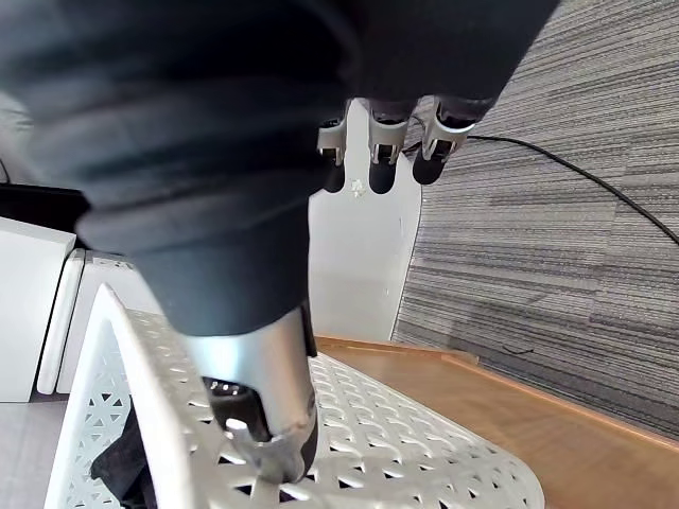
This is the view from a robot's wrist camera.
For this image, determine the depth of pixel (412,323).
70.8 centimetres

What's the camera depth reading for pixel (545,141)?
57.2 centimetres

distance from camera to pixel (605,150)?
49.5 centimetres

